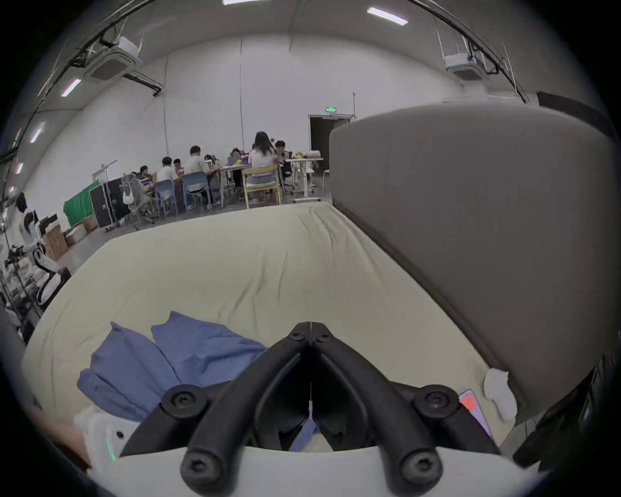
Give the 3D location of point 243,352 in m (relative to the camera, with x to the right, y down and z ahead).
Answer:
(-0.132, 0.206, 0.315)

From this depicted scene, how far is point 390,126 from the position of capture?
467 mm

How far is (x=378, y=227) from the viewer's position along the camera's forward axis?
0.686 m

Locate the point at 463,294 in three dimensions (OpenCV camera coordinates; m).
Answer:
(0.355, 0.106, 0.321)

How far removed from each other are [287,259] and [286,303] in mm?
209

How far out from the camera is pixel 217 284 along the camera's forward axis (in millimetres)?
525

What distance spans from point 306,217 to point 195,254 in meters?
0.593

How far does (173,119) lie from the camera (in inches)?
147.24

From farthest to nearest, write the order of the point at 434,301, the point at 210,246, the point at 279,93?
the point at 279,93 → the point at 210,246 → the point at 434,301

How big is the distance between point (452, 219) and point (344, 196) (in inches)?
27.74

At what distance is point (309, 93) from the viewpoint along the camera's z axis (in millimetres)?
4461

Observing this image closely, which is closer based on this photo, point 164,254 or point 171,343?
point 171,343

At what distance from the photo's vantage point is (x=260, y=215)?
1.089m

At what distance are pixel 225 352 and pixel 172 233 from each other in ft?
3.211

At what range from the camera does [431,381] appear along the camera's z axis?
0.768 ft

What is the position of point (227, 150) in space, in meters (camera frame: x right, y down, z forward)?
(-2.556, -3.016, 4.791)

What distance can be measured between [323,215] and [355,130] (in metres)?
0.481

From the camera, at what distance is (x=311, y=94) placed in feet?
14.756

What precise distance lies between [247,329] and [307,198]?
2.894m

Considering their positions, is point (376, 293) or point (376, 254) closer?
point (376, 293)

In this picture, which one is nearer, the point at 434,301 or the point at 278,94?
the point at 434,301

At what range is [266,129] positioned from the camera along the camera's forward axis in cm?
477.5

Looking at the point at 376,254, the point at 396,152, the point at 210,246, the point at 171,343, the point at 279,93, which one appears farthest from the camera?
the point at 279,93
